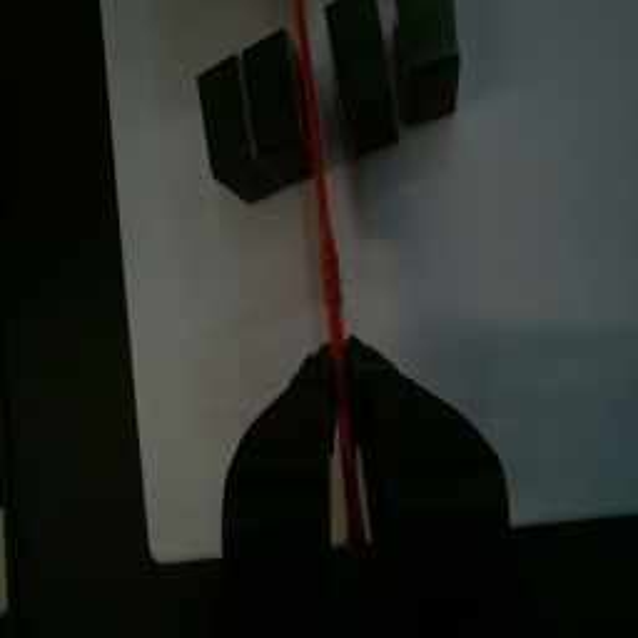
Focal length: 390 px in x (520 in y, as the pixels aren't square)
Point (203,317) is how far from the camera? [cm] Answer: 20.4
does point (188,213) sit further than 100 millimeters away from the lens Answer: yes
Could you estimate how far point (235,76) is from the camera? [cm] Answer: 15.7
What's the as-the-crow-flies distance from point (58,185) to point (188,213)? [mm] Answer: 97
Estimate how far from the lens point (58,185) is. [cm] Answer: 23.8
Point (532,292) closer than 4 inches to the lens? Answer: no
